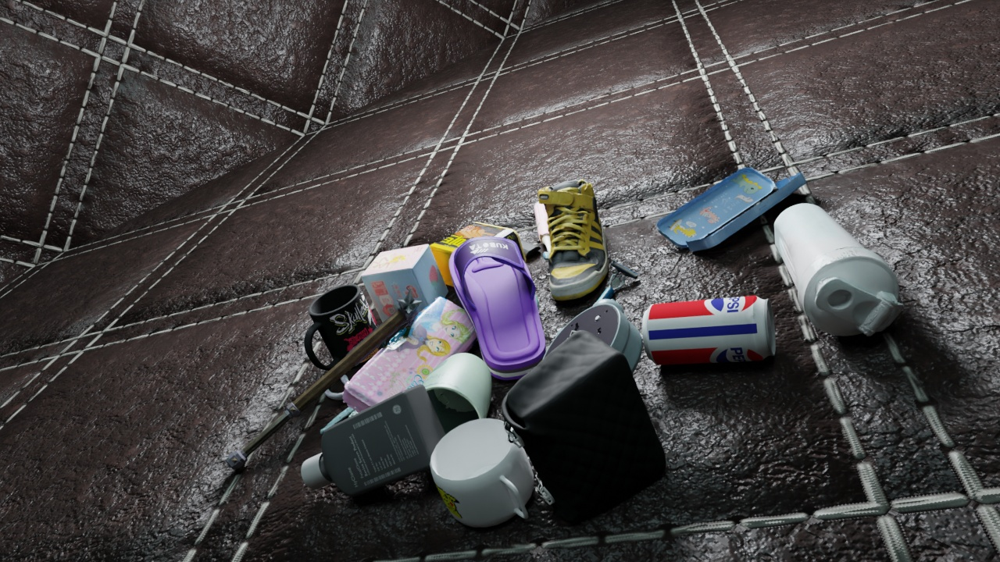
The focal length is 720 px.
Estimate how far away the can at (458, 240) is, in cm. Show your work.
Edge pixels: (437, 264), (518, 233)
Actual size ≈ 14.2 cm
Size in pixels = √((518 - 437)² + (264 - 233)²) = 87 px
Depth = focal length · actual size / size in pixels = 720 · 14.2 / 87 = 117.5 cm
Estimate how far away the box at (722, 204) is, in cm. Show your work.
Edge pixels: (680, 248), (798, 172)
Actual size ≈ 20.6 cm
Size in pixels = √((798 - 680)² + (248 - 172)²) = 140 px
Depth = focal length · actual size / size in pixels = 720 · 20.6 / 140 = 105.9 cm
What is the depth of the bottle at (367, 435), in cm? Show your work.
Edge pixels: (303, 481), (438, 420)
Actual size ≈ 16.3 cm
Size in pixels = √((438 - 303)² + (481 - 420)²) = 148 px
Depth = focal length · actual size / size in pixels = 720 · 16.3 / 148 = 79.3 cm
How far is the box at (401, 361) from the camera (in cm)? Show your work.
Edge pixels: (349, 406), (466, 312)
Actual size ≈ 19.6 cm
Size in pixels = √((466 - 349)² + (406 - 312)²) = 150 px
Depth = focal length · actual size / size in pixels = 720 · 19.6 / 150 = 94.1 cm
